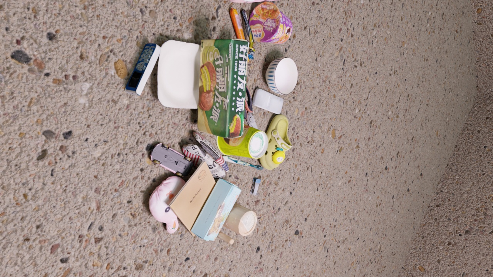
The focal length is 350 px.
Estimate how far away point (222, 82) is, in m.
0.859
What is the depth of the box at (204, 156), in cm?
98.6
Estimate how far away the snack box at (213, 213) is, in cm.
101.7
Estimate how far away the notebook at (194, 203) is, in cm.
97.1
